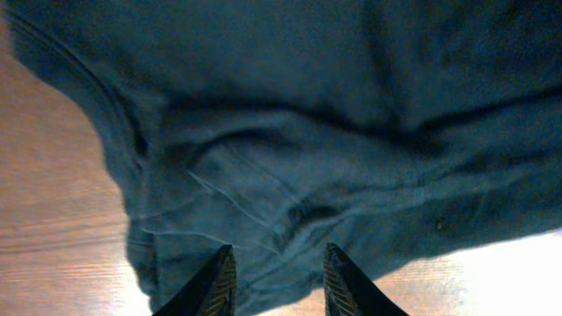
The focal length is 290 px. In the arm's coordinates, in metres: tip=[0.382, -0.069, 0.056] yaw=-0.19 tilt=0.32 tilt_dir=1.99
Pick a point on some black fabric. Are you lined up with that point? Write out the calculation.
Black fabric: pixel (313, 123)
Where the gripper would land: (301, 199)
Offset right in the picture ≈ 0.004 m
Offset up in the picture ≈ 0.041 m
Picture right, in the arm's axes = (cos(yaw), sin(yaw)) = (cos(-0.19), sin(-0.19)) = (0.982, -0.189)
Picture up, in the arm's axes = (-sin(yaw), cos(yaw)) = (0.189, 0.982)
Move = offset right * picture right + offset up * picture up = 0.004 * (0.982, -0.189) + 0.041 * (0.189, 0.982) = (0.012, 0.040) m
New position = tip + move = (0.382, -0.069) + (0.012, 0.040) = (0.394, -0.029) m
Length of the move = sqrt(0.012^2 + 0.040^2) = 0.042 m
Lined up (within 0.02 m)? 0.042 >= 0.02, so no
